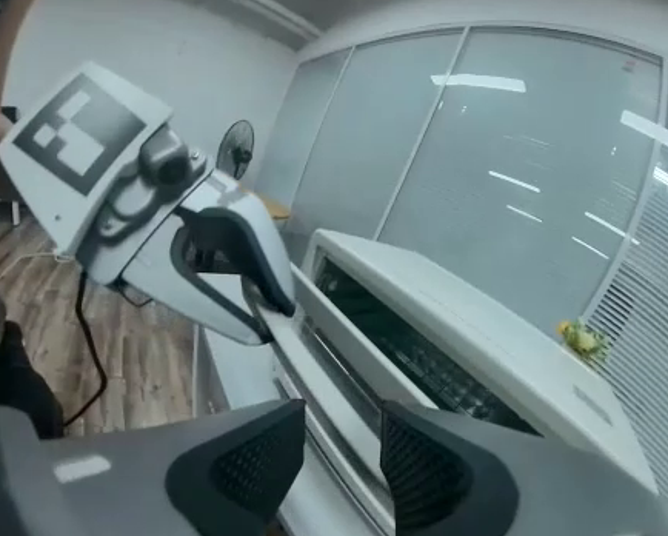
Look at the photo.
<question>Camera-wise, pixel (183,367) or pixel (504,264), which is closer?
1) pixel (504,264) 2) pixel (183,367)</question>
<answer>1</answer>
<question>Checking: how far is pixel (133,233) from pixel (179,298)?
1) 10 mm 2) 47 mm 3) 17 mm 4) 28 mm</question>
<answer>2</answer>
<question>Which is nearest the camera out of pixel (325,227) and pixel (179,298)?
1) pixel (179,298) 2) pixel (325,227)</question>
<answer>1</answer>
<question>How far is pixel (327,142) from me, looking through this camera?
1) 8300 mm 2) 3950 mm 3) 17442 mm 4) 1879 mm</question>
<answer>4</answer>
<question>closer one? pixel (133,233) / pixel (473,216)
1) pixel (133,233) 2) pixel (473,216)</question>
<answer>1</answer>
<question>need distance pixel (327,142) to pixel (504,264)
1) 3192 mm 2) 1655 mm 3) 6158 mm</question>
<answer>2</answer>
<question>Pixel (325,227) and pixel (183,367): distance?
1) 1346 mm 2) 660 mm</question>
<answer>1</answer>
